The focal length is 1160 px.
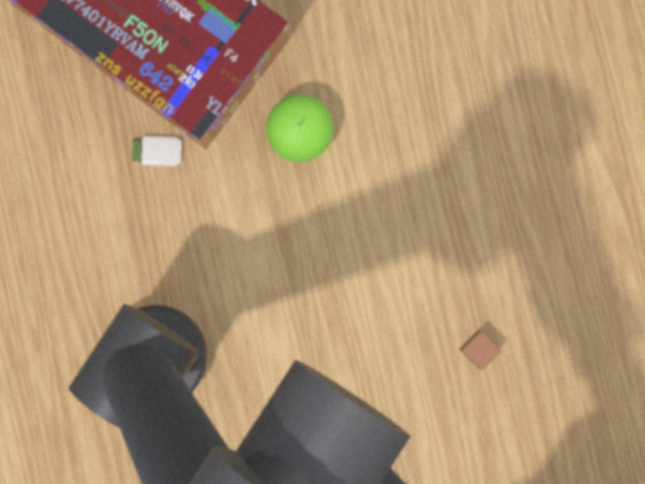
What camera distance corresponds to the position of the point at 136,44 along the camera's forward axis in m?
1.039

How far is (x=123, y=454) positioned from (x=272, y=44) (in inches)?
16.31

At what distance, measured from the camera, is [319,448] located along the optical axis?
1.949 ft

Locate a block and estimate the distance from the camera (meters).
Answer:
[480,350], 1.101 meters

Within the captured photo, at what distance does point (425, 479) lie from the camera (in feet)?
3.682

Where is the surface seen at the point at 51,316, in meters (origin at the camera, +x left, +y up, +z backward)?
(0.262, -0.072, -1.116)

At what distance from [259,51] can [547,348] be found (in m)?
0.397

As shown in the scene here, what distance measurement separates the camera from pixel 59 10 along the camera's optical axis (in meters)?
1.038

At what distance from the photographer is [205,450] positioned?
0.664 metres

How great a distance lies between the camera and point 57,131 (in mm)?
1121

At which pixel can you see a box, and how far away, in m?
[144,11], 1.040 m

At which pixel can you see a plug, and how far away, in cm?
[157,151], 111.4 cm

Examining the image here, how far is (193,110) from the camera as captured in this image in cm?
103.9

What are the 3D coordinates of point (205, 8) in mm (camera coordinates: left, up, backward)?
(105, 211, -1042)

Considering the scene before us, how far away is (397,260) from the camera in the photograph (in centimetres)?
112.7
